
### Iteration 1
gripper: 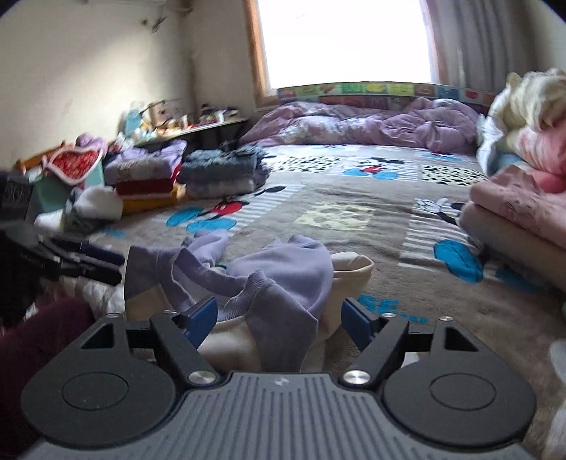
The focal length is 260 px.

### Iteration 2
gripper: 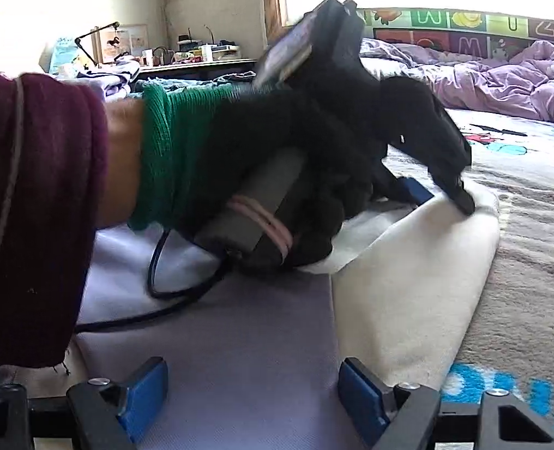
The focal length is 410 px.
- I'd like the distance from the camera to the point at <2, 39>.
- 4.8 ft.
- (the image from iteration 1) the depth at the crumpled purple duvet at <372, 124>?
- 4.5 ft.
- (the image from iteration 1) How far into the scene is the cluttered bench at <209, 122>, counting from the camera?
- 6.3 ft.
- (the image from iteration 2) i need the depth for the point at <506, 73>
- 4.0 ft.
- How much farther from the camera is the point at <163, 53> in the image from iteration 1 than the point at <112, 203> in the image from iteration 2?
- 5.5 ft.
